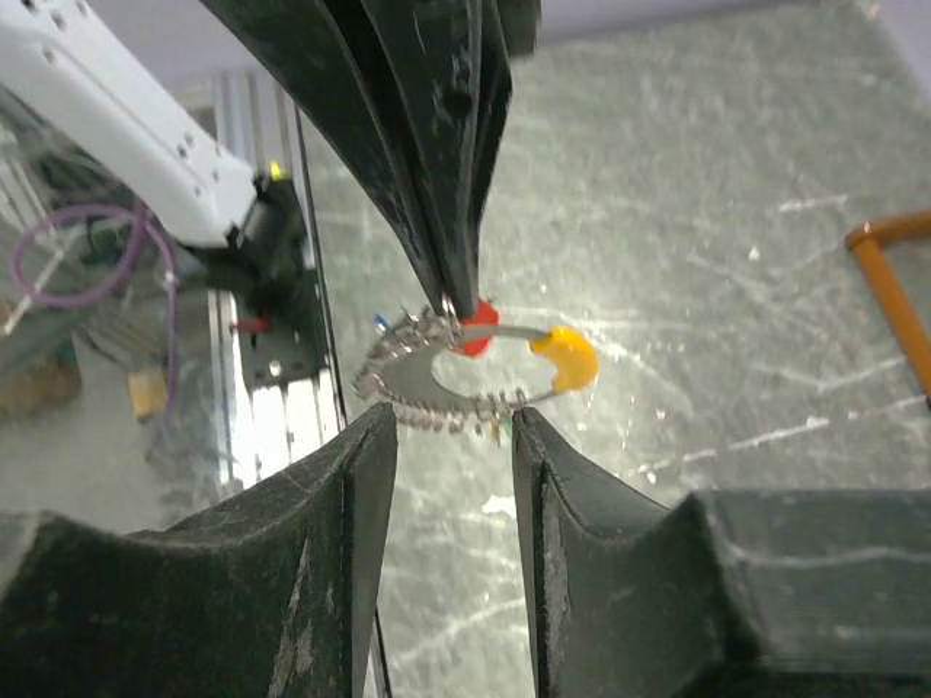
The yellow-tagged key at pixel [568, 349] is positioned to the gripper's right.
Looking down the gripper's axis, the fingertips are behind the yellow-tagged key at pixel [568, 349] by 2 inches.
